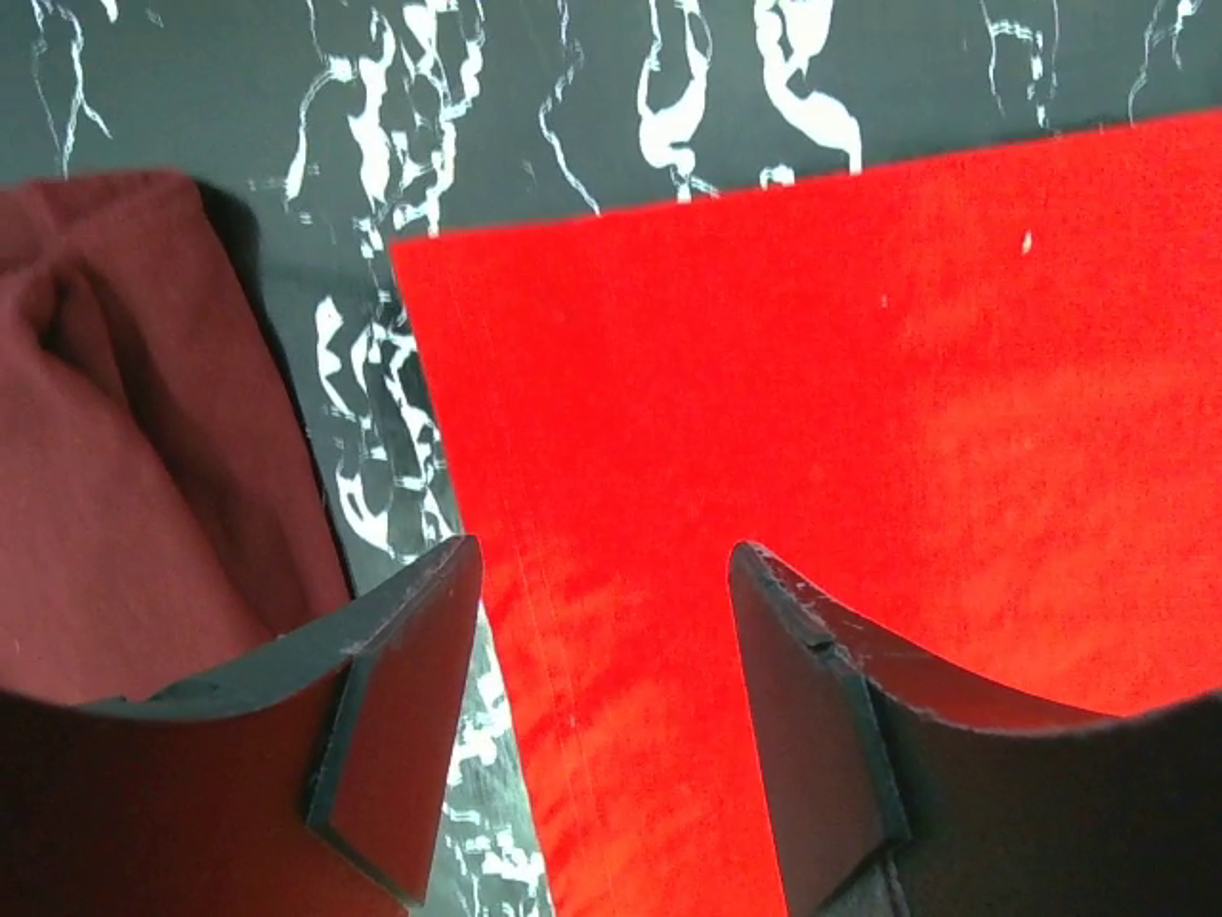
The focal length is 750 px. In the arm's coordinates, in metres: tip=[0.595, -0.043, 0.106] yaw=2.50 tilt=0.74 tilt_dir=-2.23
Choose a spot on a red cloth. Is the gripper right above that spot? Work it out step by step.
Red cloth: pixel (167, 543)
Spot straight below the gripper: (601, 491)
Gap right in the picture ≈ -0.118 m
Gap up in the picture ≈ -0.011 m
Picture right, in the arm's axes = (cos(yaw), sin(yaw)) = (cos(2.50), sin(2.50)) = (-0.801, 0.598)
Picture up, in the arm's axes = (-sin(yaw), cos(yaw)) = (-0.598, -0.801)
Move = gap right · picture right + gap up · picture up = -0.118 · (-0.801, 0.598) + (-0.011) · (-0.598, -0.801) = (0.101, -0.062) m
New position = tip + move = (0.595, -0.043) + (0.101, -0.062) = (0.696, -0.105) m
Distance to move = √(0.101² + (-0.062)²) = 0.119 m
Lined up (within 0.02 m)? 0.119 ≥ 0.02, so no
